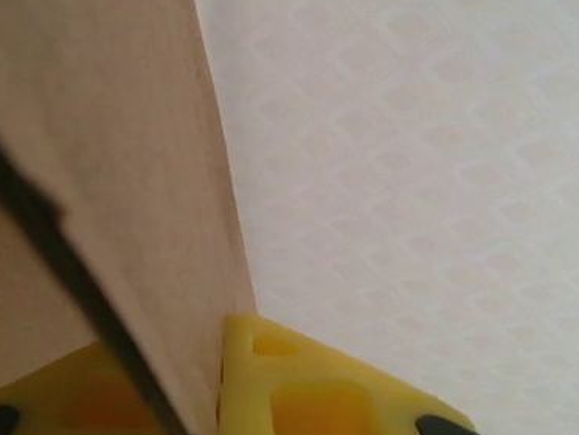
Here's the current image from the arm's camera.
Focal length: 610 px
1. Compute the depth of the spot at pixel (469, 320) in camera coordinates. (in inches)
25.7 inches
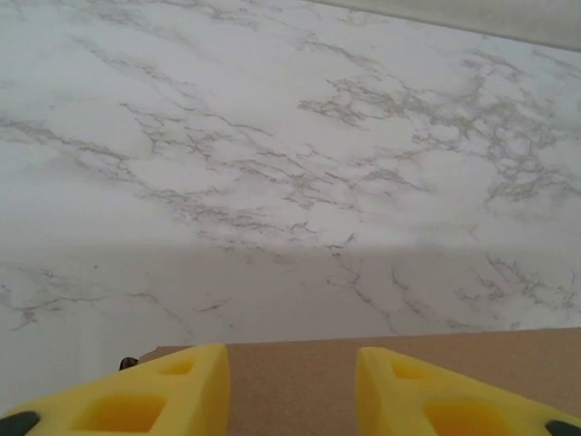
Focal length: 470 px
2. Compute the depth of the spot at pixel (271, 317) in camera coordinates. (in inches)
12.1 inches
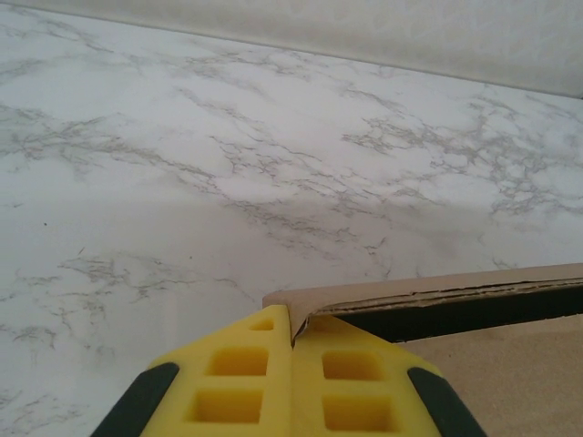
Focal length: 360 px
3. Compute the depth of the spot at pixel (35, 42) in camera coordinates. (in inches)
15.2 inches
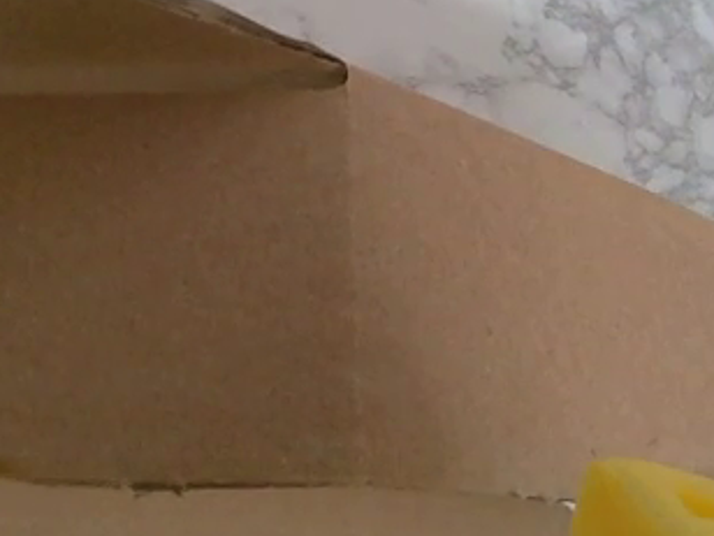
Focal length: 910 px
4. Compute the depth of the spot at pixel (10, 372) in camera coordinates. (in inches)
3.7 inches
